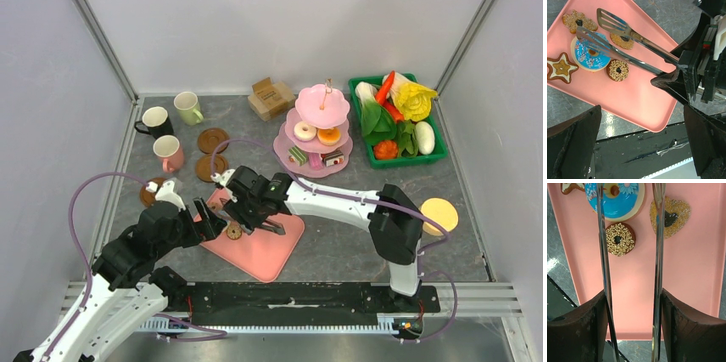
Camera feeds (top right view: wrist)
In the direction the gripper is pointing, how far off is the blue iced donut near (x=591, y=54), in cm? Something like 12.4 cm.
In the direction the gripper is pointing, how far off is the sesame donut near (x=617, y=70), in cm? Something like 13.3 cm.
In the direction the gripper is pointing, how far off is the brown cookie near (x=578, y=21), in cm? Something like 16.9 cm.
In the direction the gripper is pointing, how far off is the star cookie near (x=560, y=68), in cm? Something like 9.8 cm.
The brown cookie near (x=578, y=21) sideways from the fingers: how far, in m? Roughly 0.109 m to the left.
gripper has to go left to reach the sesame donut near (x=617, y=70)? yes
